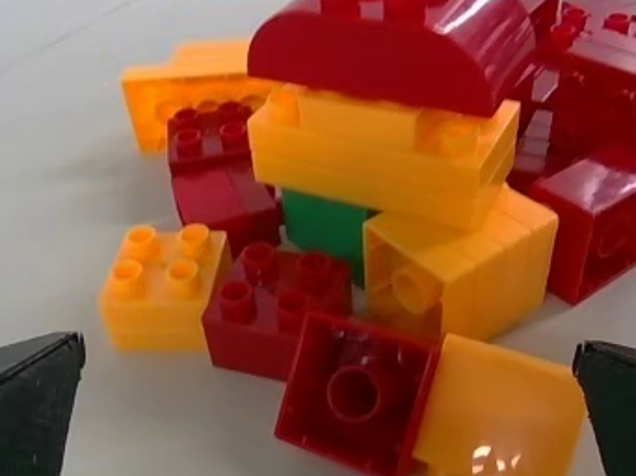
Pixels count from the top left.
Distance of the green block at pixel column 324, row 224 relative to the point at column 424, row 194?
1.3 in.
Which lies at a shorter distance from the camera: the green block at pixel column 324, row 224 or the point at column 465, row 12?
The point at column 465, row 12.
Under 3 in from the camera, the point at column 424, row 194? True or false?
False.
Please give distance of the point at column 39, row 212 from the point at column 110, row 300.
3.3 in.
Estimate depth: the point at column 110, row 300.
7.3 in.
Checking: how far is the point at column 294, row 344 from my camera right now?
6.6 in.
